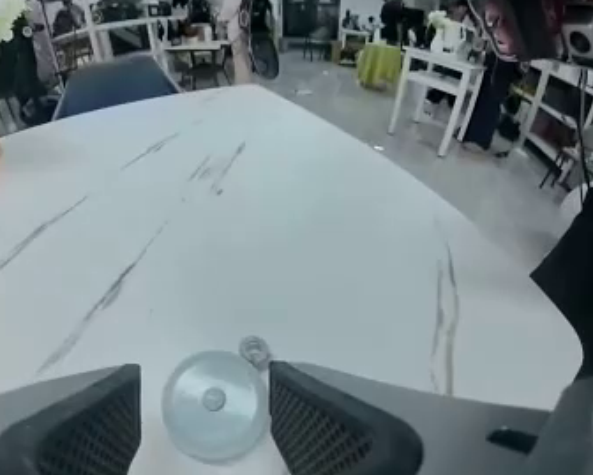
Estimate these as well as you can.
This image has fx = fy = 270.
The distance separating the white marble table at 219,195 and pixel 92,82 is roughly 77.7 cm.
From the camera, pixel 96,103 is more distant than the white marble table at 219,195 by 34.8 cm.
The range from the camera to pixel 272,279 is 18.6 cm.
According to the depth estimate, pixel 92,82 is 59.0 cm from the camera.
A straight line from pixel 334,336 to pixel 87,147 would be 40.9 cm long.
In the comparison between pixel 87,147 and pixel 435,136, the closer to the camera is pixel 87,147.
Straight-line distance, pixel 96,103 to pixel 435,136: 304.8 cm.
